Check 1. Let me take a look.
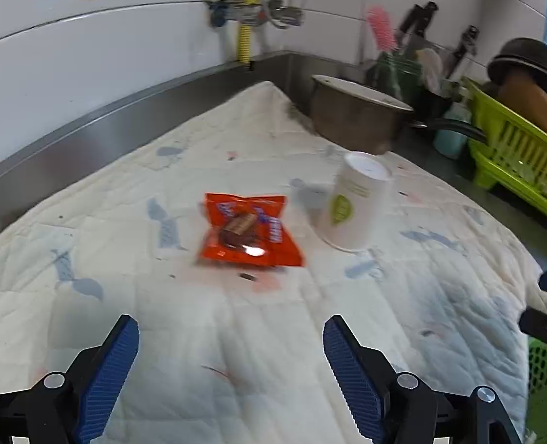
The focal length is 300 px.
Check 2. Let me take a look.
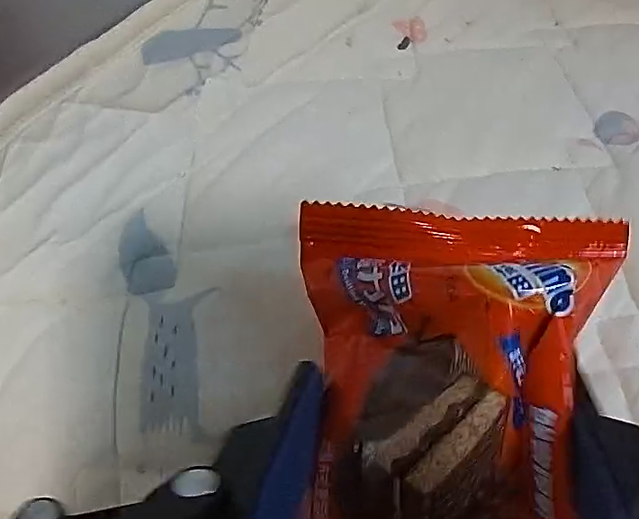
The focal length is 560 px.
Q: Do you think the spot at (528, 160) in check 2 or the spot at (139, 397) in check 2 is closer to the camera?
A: spot at (139, 397) in check 2
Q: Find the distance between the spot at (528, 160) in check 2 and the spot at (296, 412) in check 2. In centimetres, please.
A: 13.0
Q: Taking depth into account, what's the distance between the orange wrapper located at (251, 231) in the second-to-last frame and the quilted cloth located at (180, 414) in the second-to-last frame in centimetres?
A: 15.9
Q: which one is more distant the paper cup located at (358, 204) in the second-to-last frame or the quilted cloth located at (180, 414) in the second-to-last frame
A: paper cup
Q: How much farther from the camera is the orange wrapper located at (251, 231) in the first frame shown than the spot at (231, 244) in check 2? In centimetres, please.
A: 8.2
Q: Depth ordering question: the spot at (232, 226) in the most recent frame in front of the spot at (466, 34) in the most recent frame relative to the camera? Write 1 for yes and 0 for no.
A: 1
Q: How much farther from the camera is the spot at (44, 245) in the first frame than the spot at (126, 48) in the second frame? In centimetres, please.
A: 3.3
